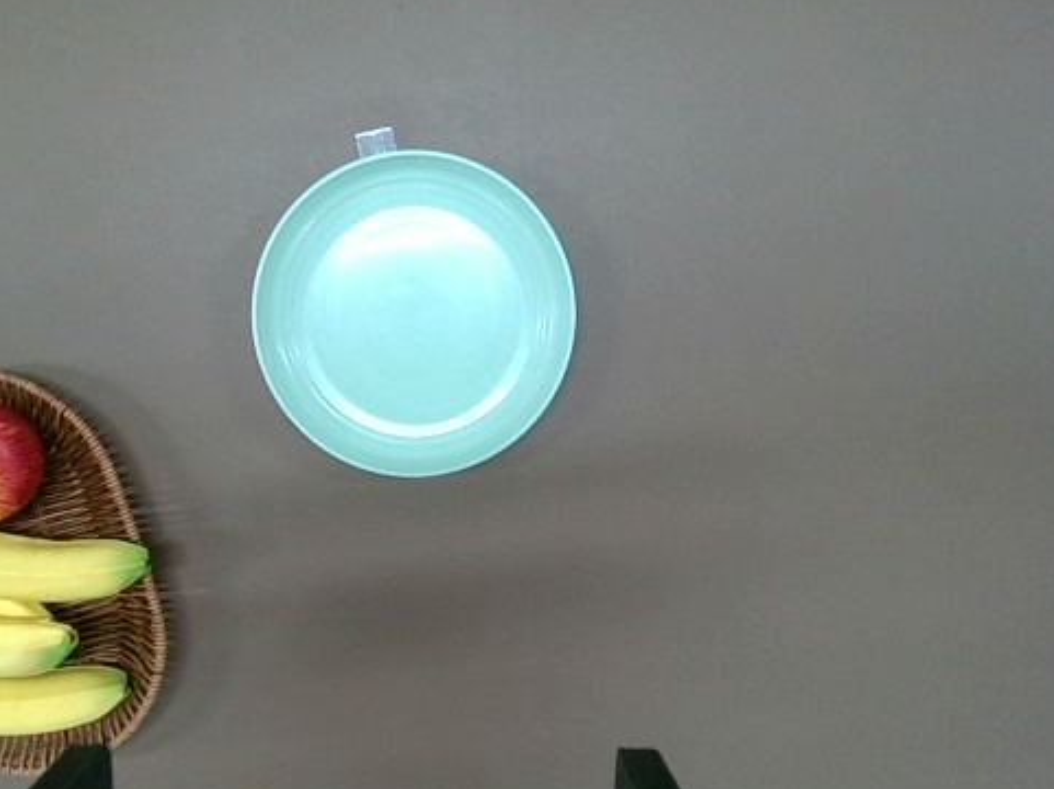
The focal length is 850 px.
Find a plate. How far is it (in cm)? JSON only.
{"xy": [410, 286], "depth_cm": 53.3}
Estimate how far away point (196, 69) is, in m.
0.518
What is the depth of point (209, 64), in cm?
51.7
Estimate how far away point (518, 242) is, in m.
0.522
